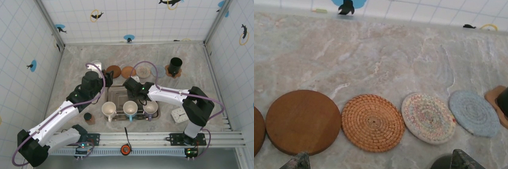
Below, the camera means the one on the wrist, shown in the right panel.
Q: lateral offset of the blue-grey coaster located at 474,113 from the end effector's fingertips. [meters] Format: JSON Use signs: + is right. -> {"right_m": 0.190}
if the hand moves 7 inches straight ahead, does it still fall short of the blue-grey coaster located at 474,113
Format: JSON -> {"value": true}
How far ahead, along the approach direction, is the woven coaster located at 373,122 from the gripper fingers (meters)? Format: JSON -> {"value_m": 0.248}
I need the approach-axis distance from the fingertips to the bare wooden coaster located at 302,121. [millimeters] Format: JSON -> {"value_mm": 216}
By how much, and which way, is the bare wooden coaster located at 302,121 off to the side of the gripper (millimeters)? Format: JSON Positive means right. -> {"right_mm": -112}
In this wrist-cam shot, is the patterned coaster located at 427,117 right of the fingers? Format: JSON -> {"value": true}
